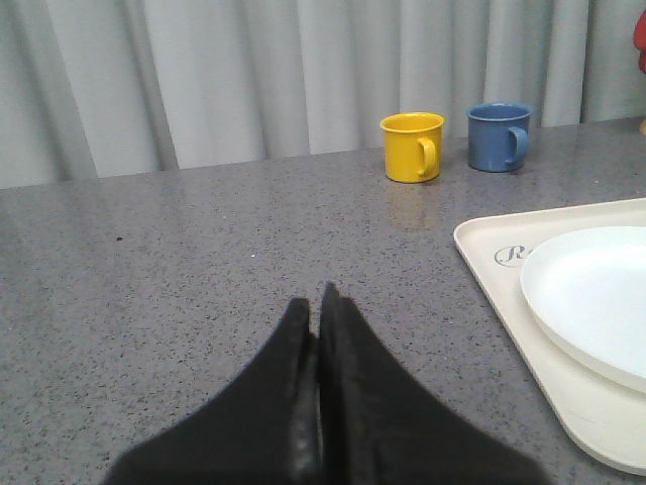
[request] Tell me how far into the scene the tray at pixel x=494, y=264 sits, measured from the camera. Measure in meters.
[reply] 0.429 m
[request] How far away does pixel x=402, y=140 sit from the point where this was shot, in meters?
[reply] 0.594 m
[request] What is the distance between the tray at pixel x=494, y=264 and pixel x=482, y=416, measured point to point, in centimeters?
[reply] 16.7 cm
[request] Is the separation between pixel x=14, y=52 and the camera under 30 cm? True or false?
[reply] False
